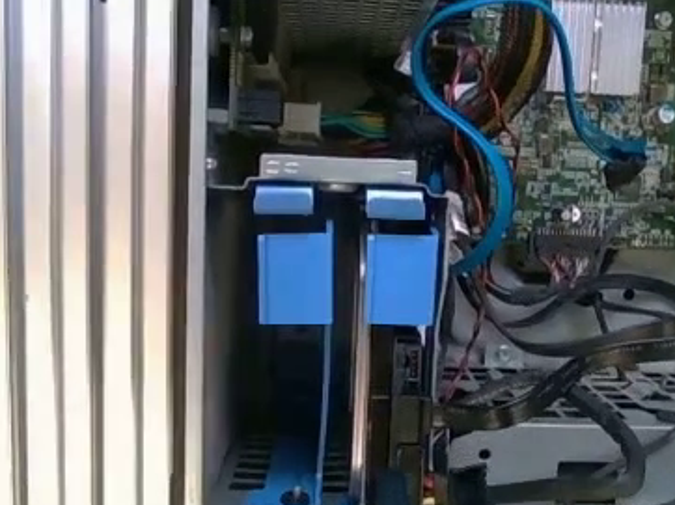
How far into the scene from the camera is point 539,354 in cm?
36.5

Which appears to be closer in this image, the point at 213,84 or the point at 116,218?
the point at 213,84

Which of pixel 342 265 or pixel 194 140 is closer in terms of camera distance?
pixel 194 140

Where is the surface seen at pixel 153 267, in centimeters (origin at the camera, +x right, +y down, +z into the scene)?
(-8.9, 0.7, 36.3)

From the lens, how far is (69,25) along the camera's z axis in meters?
0.35

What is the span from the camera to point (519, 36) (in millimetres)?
276

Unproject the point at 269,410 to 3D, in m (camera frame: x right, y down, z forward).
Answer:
(-0.032, 0.074, 0.346)

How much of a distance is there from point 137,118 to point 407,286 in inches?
7.92

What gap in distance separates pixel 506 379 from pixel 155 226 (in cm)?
18.2

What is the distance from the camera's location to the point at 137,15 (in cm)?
35.5

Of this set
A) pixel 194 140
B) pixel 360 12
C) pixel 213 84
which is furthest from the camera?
pixel 360 12

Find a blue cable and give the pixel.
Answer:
(474, 133)

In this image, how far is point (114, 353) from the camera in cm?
36.6

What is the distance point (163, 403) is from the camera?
36.8cm

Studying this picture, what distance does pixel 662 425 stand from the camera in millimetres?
278

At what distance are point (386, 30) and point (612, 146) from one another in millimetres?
131

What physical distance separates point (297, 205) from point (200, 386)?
0.06 meters

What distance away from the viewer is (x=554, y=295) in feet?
1.12
